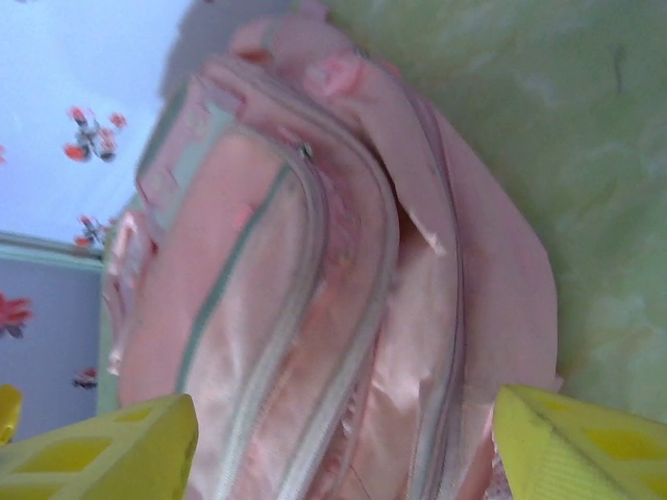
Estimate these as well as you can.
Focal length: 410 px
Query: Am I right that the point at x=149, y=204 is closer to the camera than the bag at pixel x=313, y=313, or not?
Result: No.
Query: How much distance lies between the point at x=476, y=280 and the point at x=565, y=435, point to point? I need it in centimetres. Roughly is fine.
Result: 12 cm.
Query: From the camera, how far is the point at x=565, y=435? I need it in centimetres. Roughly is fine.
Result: 7 cm.
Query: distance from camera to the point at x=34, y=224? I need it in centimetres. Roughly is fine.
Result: 69 cm.
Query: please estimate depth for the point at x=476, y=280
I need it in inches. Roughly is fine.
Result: 7 in.
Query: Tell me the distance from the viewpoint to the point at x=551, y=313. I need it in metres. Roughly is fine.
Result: 0.19 m.
